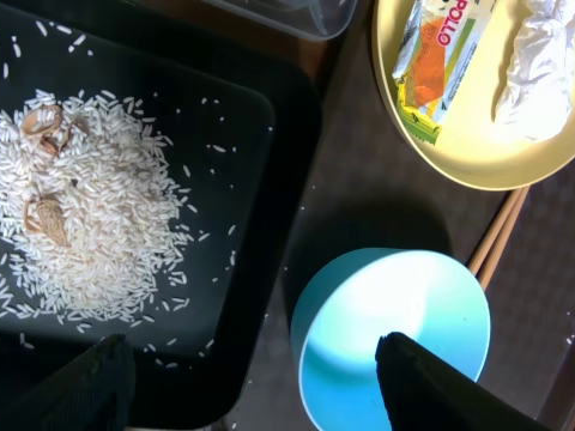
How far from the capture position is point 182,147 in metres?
0.203

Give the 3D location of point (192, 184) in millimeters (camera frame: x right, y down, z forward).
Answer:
(-52, -17, 208)

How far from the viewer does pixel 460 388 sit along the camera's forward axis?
6.8 cm

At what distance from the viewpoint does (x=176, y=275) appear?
215 mm

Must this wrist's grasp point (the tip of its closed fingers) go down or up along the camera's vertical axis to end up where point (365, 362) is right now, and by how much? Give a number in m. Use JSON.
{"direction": "down", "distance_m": 0.066}

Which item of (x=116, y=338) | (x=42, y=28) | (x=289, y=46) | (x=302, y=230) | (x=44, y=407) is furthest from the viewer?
(x=302, y=230)

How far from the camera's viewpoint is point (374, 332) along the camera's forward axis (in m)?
0.266

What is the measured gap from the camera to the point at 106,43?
0.590 ft

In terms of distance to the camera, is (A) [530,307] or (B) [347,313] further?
(A) [530,307]

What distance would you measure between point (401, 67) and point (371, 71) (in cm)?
2.6

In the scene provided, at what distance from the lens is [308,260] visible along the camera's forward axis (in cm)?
24.1

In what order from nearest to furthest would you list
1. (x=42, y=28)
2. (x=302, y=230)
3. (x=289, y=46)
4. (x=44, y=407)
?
(x=44, y=407)
(x=42, y=28)
(x=289, y=46)
(x=302, y=230)

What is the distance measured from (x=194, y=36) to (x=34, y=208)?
11.1cm

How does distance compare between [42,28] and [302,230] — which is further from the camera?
[302,230]

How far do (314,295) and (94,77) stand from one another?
0.526ft

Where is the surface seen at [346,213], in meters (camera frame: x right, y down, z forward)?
(0.036, -0.001, 0.244)

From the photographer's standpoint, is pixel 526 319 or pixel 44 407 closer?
pixel 44 407

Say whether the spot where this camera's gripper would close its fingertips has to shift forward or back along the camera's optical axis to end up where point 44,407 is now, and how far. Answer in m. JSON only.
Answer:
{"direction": "back", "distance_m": 0.039}

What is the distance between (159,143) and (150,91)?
2.6 cm

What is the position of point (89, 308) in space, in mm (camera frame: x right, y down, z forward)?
(-107, 50, 200)

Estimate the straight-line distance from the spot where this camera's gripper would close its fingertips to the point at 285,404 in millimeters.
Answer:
186

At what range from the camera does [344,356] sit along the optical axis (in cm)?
26.2

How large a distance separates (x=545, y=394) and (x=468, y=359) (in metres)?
0.156

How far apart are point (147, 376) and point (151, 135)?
0.135 metres

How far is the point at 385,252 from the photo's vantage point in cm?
22.2

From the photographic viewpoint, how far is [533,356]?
1.074ft

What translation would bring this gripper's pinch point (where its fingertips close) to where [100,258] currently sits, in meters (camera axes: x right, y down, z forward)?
(-0.086, -0.012, 0.095)
